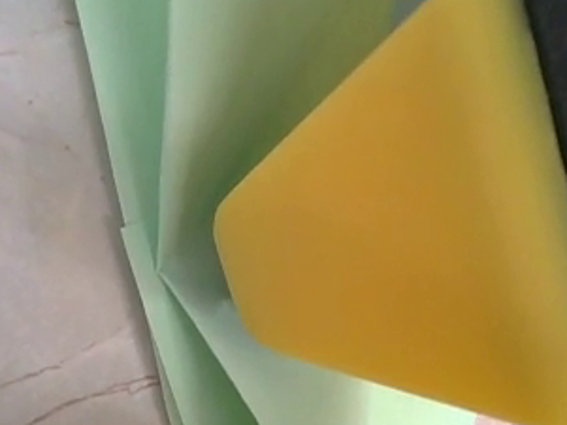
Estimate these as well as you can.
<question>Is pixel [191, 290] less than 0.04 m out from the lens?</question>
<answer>no</answer>
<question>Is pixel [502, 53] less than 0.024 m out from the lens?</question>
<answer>no</answer>
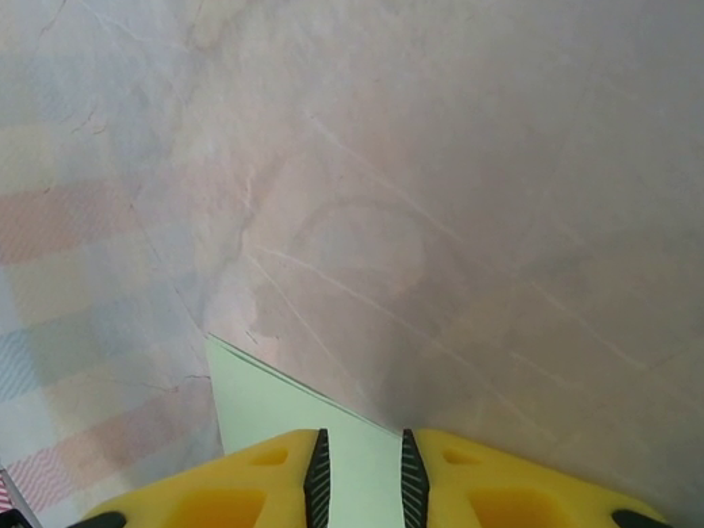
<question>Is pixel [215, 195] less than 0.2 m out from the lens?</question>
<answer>yes</answer>
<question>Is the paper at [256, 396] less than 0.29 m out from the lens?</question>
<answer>yes</answer>
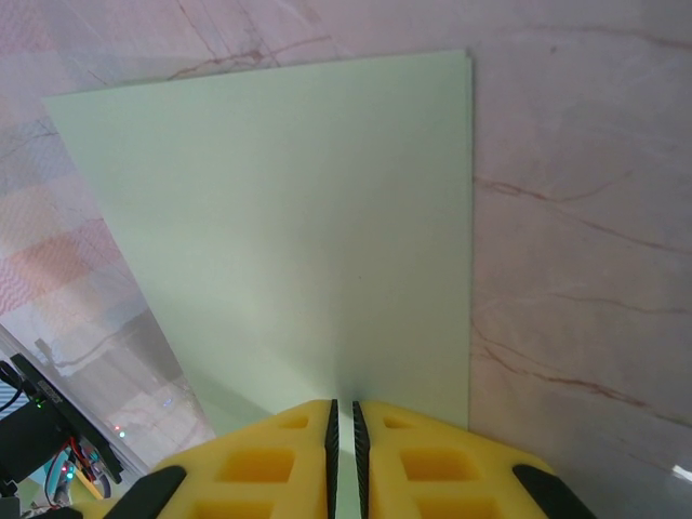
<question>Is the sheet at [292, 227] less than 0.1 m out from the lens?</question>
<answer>yes</answer>
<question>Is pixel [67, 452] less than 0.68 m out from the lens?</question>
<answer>yes</answer>
